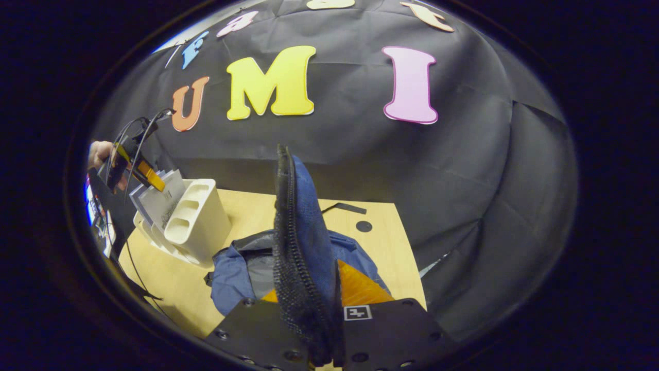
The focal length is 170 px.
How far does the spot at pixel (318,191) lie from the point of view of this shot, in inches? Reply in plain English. From the lens, the spot at pixel (318,191) is about 27.1 inches away.
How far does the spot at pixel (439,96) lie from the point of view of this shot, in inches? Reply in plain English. From the lens, the spot at pixel (439,96) is about 13.6 inches away.
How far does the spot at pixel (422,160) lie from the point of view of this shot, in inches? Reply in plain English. From the lens, the spot at pixel (422,160) is about 20.2 inches away.
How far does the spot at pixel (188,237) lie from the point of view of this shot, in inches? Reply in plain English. From the lens, the spot at pixel (188,237) is about 11.5 inches away.
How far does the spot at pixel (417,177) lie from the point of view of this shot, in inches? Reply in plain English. From the lens, the spot at pixel (417,177) is about 22.0 inches away.
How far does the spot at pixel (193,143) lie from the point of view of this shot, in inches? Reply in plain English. From the lens, the spot at pixel (193,143) is about 22.7 inches away.
